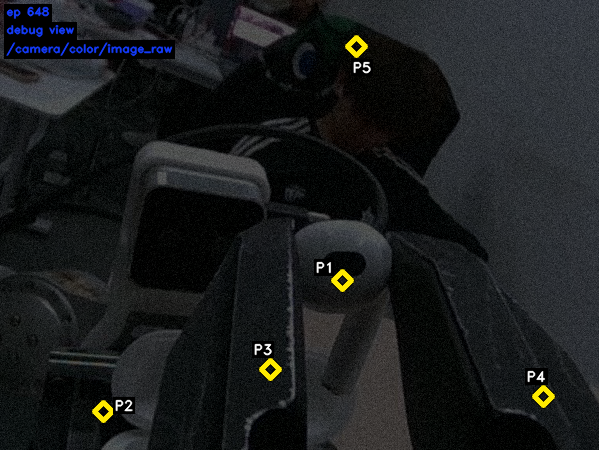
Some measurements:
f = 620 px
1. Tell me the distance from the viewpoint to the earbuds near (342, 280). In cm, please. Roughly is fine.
9cm
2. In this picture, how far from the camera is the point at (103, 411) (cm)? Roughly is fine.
17cm
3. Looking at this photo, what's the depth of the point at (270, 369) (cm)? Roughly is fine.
6cm
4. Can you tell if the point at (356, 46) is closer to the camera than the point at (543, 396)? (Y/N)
N
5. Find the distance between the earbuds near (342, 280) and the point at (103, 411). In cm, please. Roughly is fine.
11cm
